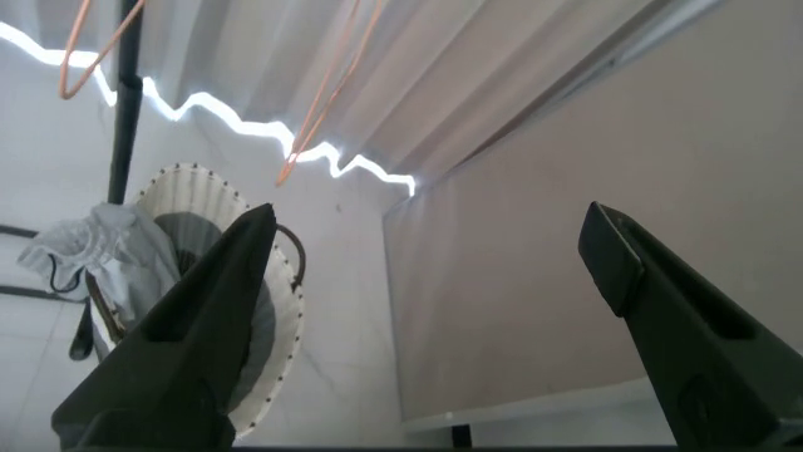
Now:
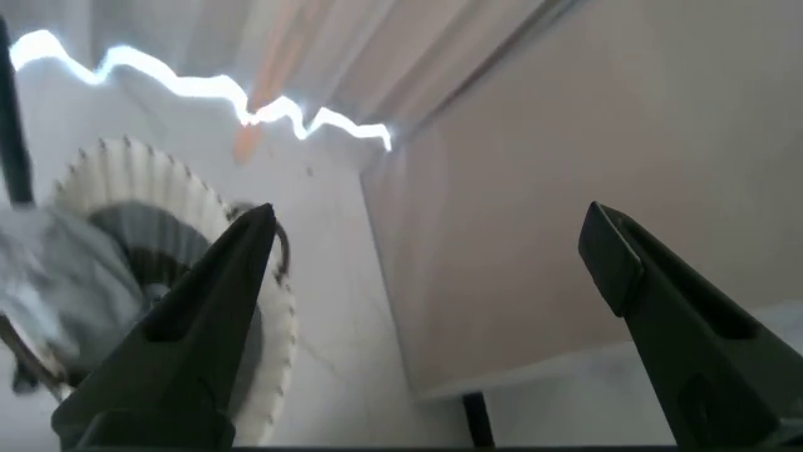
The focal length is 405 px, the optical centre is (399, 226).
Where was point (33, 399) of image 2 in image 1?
[84, 364]
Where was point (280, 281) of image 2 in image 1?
[294, 289]
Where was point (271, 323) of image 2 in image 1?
[282, 325]
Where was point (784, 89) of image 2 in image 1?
[739, 175]
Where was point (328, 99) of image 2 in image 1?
[362, 146]
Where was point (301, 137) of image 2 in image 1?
[335, 175]
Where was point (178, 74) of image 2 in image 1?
[242, 119]
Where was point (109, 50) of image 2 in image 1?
[191, 95]
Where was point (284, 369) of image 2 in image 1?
[286, 361]
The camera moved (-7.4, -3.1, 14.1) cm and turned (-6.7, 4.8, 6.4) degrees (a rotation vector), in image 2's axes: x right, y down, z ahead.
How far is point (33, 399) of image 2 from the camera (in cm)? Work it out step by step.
In image 1: (84, 364)
Lens distortion: too large to triangulate
Depth by eye ≈ 77.6 cm
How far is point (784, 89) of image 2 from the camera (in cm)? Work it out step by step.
In image 1: (739, 175)
Lens distortion: small
With the camera's turn undone = (739, 175) rotated by (6.7, -4.8, -6.4) degrees = (683, 96)
Disparity in x = 683 − 784 = -101 px
Pixels from centre = 683 − 399 = 284 px
Depth = (focal length × move right − pixels from centre × move ahead) ÷ disparity = (405 × (-7.4) − 284 × 14.1) ÷ (-101) = (-2997 − 4004.4) ÷ (-101) = -7001.4 ÷ (-101) = 69.3 cm
